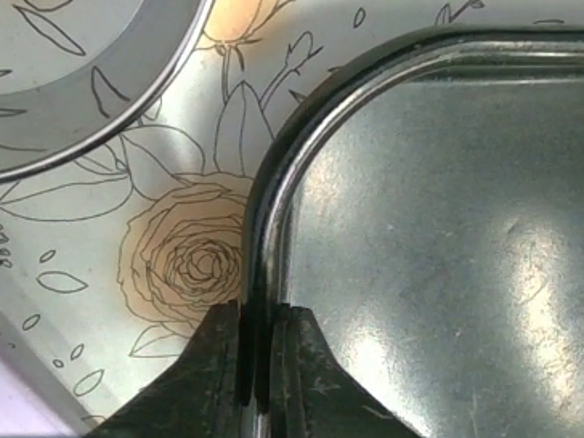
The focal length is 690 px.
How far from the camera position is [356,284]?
0.531ft

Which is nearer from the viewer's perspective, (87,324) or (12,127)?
(12,127)

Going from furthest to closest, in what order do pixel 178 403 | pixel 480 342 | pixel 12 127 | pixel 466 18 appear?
pixel 480 342
pixel 466 18
pixel 12 127
pixel 178 403

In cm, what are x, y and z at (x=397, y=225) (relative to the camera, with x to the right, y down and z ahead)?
(2.4, 0.2, 15.8)

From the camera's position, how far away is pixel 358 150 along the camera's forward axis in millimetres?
146

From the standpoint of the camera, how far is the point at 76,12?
11.9cm

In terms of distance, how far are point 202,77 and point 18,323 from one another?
0.210 feet

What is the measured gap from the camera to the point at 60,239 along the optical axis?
0.137 m

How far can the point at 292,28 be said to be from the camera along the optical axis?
0.433 feet

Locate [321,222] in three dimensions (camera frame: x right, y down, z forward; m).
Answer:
(0.006, 0.001, 0.152)

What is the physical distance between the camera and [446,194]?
0.519 ft

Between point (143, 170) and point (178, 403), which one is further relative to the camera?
point (143, 170)

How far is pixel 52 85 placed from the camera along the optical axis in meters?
0.122

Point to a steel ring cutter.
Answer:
(145, 52)

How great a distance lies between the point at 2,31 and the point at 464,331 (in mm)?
129

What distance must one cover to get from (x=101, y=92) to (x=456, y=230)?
0.289 ft

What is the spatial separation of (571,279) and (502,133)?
52mm

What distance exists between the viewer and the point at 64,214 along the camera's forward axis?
135mm
